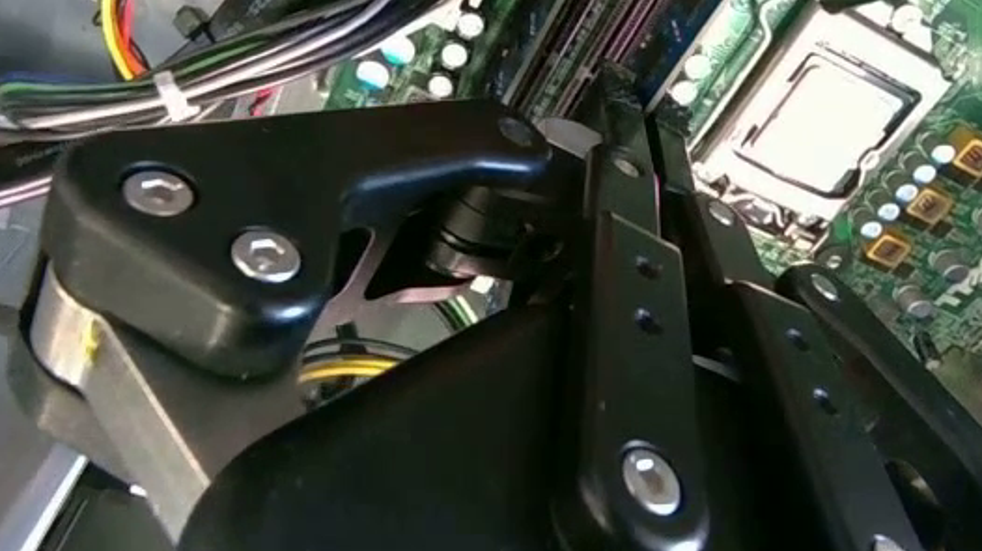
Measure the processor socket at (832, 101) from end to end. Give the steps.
Physical span ≈ 5.5 cm
Edge pixels: (752, 197), (890, 33)
Span in pixels = √((890 - 752)² + (197 - 33)²) = 214 px
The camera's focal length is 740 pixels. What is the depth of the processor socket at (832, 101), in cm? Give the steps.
Depth = focal length · physical span / span in pixels = 740 · 5.5 / 214 = 19.0 cm
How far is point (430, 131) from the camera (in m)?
0.10
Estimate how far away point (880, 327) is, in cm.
11.3
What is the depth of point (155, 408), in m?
0.06
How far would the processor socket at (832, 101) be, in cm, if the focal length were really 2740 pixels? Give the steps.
Depth = focal length · physical span / span in pixels = 2740 · 5.5 / 214 = 70.4 cm
